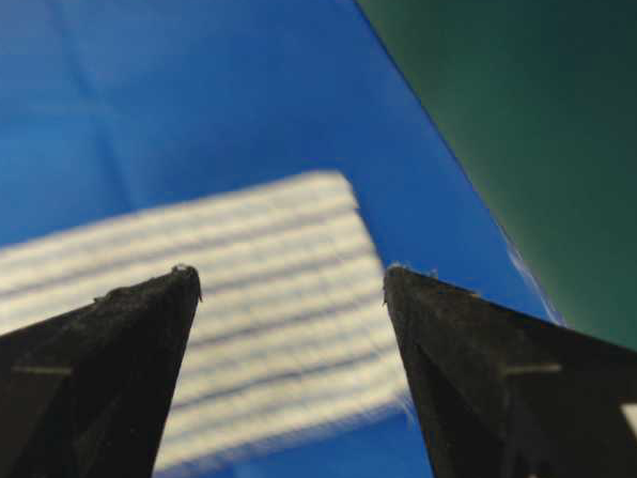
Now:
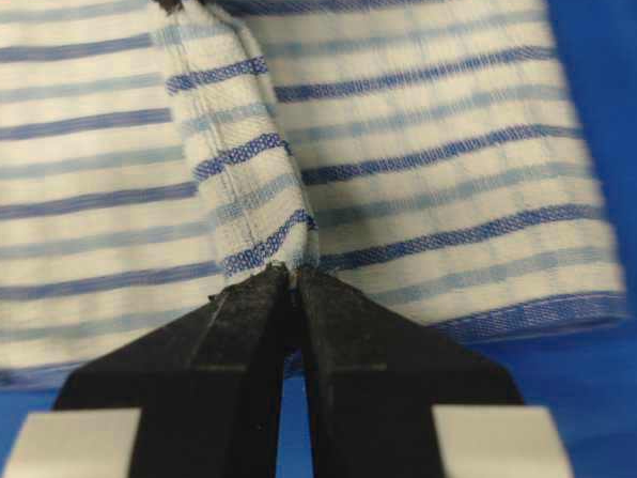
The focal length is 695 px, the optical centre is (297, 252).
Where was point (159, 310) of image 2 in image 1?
out of view
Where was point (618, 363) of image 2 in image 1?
out of view
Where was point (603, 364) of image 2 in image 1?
out of view
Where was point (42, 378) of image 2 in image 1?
out of view
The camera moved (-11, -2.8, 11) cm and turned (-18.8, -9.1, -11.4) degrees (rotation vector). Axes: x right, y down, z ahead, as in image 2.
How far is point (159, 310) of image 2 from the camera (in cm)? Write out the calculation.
In image 1: out of view, so can't triangulate
Estimated depth ≈ 19.7 cm
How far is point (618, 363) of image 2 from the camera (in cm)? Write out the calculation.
In image 1: out of view, so can't triangulate
Estimated depth ≈ 21.2 cm
